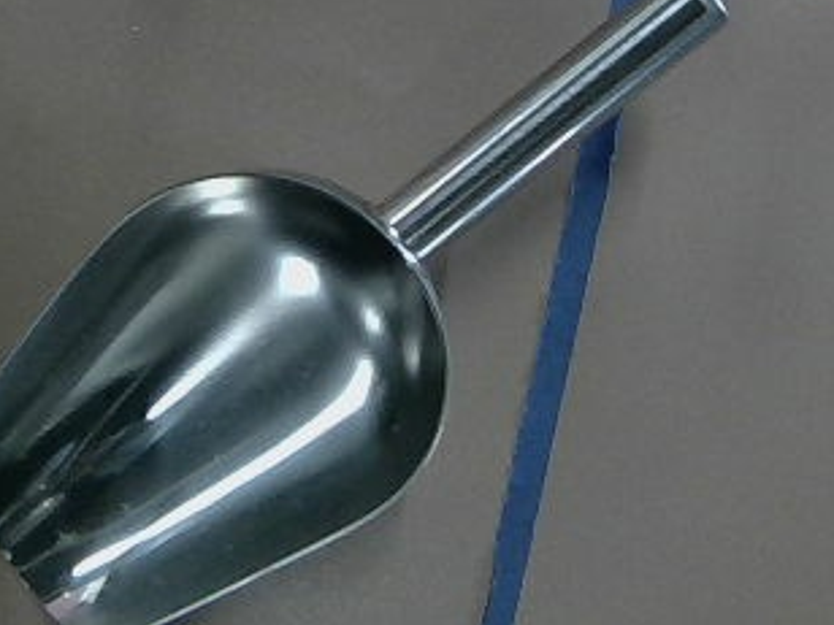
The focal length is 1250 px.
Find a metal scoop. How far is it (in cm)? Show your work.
Location: (226, 393)
Opposite edges: (32, 586), (552, 65)
Size in the image = √((552 - 32)² + (586 - 65)²) = 736 px
Physical size ≈ 19.5 cm
Depth = focal length × physical size / size in the image = 1250 × 19.5 / 736 = 33.1 cm
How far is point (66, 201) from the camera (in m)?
0.35
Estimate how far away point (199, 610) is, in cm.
35.3
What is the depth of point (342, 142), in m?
0.35
